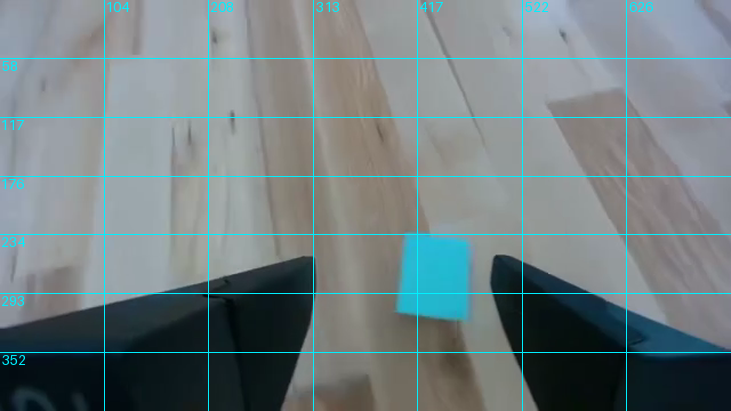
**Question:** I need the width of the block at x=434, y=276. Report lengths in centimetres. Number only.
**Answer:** 2.9

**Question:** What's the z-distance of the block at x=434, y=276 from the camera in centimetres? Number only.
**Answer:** 15.8

